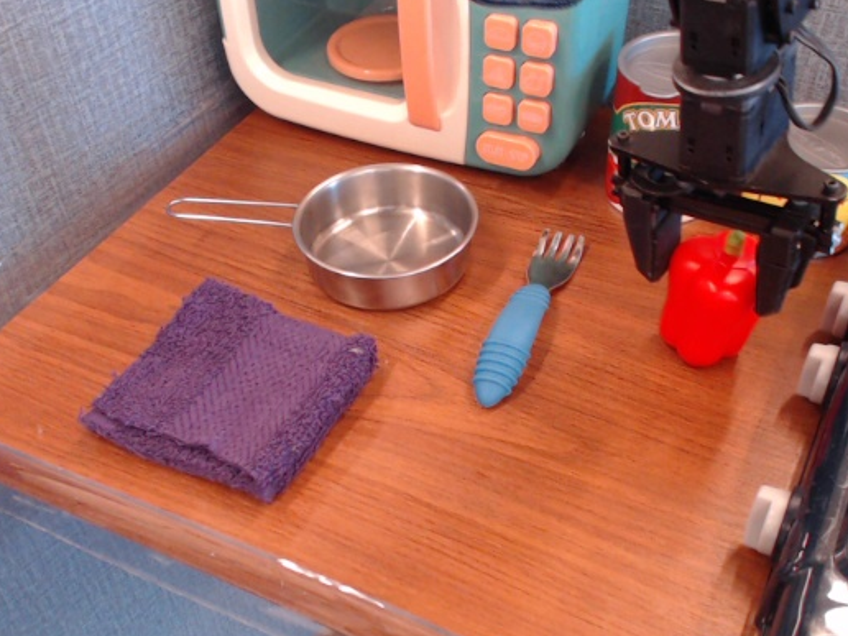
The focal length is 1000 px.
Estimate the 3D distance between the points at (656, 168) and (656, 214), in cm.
2.0
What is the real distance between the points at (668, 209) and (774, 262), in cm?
6.1
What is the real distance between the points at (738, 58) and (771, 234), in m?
0.075
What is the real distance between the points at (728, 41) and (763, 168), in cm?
6.3
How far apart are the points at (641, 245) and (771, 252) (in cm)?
6.4
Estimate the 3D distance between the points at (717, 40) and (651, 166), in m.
0.080
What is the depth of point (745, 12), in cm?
35.3
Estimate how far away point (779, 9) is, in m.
0.351
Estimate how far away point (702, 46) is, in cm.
37.2
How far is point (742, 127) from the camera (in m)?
0.385
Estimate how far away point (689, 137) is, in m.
0.403
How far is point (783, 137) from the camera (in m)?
0.420
